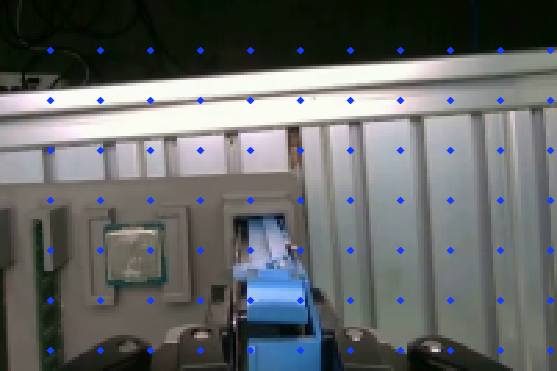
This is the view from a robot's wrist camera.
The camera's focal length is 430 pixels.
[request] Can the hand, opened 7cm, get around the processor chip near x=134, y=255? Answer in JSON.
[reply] {"value": true}
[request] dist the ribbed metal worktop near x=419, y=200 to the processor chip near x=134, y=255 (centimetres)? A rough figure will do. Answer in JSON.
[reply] {"value_cm": 18}
